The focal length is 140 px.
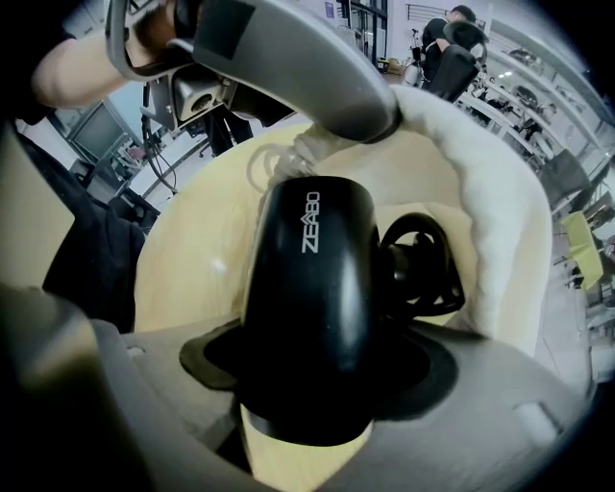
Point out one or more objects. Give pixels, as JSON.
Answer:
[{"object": "hair dryer", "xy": [307, 269]}]

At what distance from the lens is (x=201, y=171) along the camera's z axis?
0.706ft

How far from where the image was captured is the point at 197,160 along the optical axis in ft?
5.596

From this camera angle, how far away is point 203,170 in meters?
0.215
